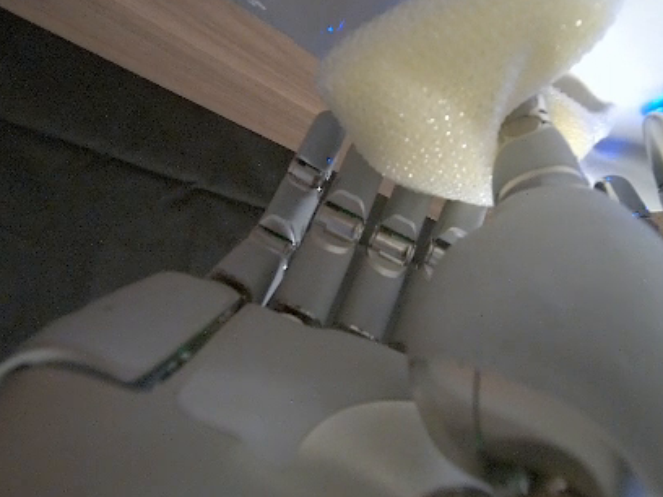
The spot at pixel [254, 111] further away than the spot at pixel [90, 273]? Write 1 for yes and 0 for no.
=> 0
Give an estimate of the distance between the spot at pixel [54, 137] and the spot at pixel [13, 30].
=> 8.9 centimeters
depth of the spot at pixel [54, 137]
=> 38.9 centimeters
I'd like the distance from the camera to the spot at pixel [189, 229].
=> 43.2 centimeters
